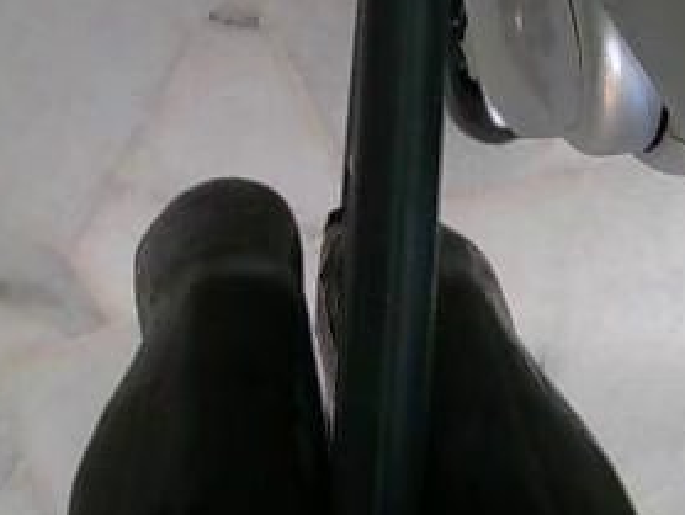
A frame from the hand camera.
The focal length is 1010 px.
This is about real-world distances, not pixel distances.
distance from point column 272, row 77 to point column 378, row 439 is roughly 581 mm
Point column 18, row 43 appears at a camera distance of 628 mm.
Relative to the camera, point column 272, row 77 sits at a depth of 628 mm.
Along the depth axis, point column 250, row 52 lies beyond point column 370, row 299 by 560 mm.
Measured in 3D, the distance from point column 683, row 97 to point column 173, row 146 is 491 mm.
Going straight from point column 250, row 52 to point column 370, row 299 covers 578 mm.
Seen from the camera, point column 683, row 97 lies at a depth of 191 mm.
